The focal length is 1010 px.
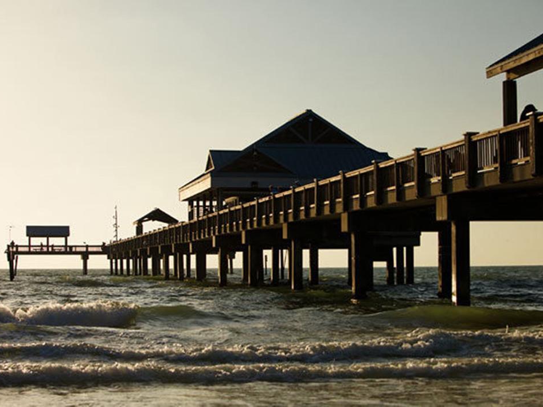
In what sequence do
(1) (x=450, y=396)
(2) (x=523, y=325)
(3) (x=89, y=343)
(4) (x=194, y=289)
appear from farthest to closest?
(4) (x=194, y=289), (2) (x=523, y=325), (3) (x=89, y=343), (1) (x=450, y=396)

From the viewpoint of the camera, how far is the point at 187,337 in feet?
72.4

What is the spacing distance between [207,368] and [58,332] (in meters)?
6.90

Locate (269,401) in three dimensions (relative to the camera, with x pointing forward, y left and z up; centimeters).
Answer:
(1387, 2, -272)

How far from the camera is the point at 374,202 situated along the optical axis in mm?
32665

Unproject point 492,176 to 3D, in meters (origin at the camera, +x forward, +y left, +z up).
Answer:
(24.98, -5.46, 0.66)

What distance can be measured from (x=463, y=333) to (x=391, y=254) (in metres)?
42.2

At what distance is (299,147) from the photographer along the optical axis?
75.9m

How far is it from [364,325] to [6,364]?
10.2 m

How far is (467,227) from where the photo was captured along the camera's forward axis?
90.3ft

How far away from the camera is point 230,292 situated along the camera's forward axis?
5003cm

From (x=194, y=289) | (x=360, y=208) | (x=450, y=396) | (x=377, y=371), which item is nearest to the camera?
(x=450, y=396)

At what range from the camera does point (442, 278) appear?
37235 millimetres

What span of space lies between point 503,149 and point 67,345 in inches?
456

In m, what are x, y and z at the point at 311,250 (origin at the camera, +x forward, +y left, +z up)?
(56.97, -2.23, -2.64)

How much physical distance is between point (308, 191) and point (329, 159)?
34361mm

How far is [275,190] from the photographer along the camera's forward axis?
181ft

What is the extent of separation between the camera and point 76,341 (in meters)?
20.9

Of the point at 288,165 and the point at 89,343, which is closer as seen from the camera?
the point at 89,343

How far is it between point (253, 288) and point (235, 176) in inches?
742

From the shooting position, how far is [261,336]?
863 inches

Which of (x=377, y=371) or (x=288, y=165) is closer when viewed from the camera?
(x=377, y=371)

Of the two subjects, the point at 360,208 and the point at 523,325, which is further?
the point at 360,208
